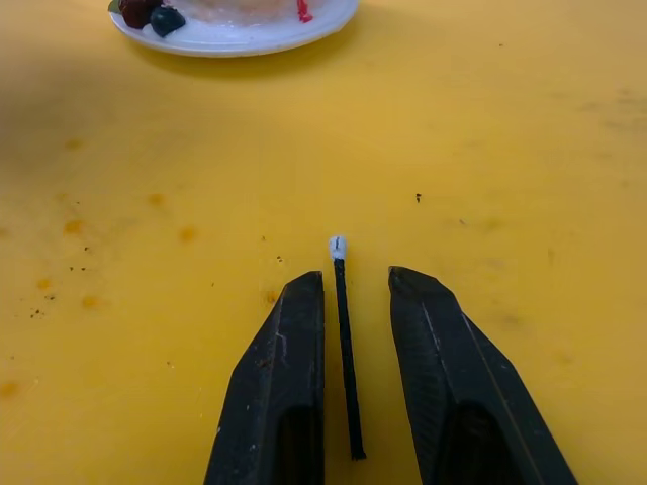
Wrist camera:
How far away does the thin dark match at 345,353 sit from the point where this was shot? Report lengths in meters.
0.095 meters
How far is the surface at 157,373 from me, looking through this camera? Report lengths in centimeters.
9.2 centimeters
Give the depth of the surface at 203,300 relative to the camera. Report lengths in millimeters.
104 millimeters
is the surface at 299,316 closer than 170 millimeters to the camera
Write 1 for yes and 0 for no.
1
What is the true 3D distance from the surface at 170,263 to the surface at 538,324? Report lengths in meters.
0.100 meters
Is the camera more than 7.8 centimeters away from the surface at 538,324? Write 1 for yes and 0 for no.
1
